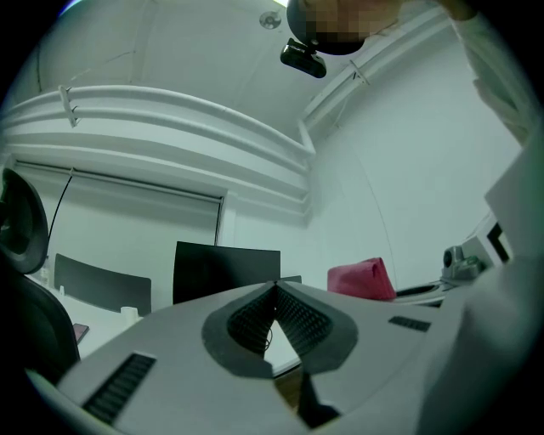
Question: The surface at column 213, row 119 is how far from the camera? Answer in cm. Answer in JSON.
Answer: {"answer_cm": 111.9}

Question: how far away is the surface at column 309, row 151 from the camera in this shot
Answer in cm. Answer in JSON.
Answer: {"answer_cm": 103.8}

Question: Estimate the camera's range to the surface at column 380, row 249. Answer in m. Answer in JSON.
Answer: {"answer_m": 0.881}

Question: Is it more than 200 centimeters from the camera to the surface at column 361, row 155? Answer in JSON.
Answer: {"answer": false}

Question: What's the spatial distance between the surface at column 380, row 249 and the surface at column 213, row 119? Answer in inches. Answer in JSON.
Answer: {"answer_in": 81.0}

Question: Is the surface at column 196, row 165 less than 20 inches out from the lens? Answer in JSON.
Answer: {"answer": false}

